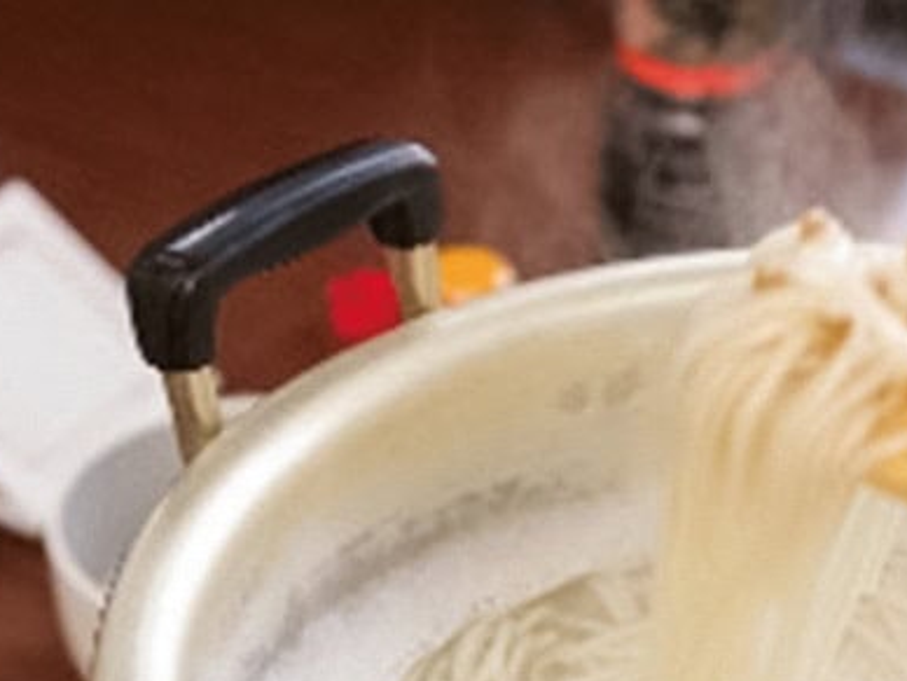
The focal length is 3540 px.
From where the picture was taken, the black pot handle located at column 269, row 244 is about 91 cm away.
